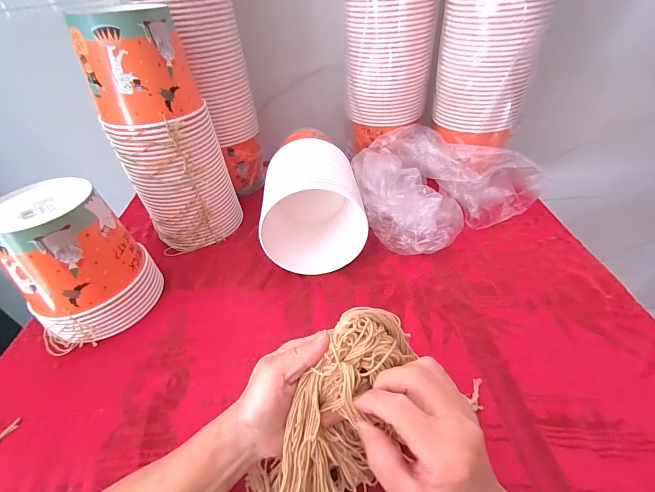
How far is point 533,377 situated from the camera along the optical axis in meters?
0.380

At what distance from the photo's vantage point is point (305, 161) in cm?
52.4

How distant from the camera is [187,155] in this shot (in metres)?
0.511

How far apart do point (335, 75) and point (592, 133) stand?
1389 millimetres

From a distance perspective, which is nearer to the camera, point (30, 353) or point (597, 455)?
point (597, 455)

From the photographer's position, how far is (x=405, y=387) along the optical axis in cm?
23.4

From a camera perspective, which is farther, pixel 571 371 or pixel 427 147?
pixel 427 147

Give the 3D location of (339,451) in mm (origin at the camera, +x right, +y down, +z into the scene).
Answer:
(10, 177, 274)

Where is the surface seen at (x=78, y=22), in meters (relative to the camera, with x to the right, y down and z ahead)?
(-0.319, -0.286, 0.406)

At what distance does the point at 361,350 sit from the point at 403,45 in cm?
56.2

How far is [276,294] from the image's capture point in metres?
0.514

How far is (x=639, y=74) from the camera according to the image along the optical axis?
51.06 inches

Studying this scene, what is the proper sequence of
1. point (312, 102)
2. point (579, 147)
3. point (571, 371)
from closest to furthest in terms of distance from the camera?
point (571, 371), point (312, 102), point (579, 147)

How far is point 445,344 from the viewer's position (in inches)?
16.47

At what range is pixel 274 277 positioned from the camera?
541 mm

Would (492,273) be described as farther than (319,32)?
No

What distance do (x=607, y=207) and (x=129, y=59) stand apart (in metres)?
1.870

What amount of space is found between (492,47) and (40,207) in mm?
717

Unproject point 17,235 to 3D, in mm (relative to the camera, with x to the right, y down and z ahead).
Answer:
(-372, -12, 380)

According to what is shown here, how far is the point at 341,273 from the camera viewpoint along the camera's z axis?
1.733 ft

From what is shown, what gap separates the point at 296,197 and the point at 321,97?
39.6 centimetres

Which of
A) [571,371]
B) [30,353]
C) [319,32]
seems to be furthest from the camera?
[319,32]

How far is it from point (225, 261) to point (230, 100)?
0.324 metres
